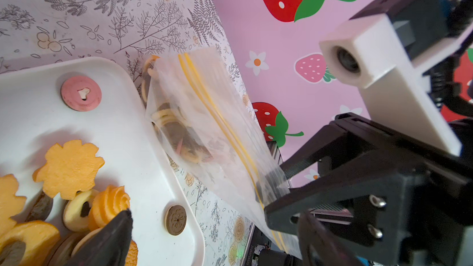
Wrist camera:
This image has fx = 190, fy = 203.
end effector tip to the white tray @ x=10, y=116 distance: 0.159 m
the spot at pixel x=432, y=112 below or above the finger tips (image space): above
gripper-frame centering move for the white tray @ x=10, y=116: left 0.147 m, up 0.022 m
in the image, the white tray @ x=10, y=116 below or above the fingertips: above
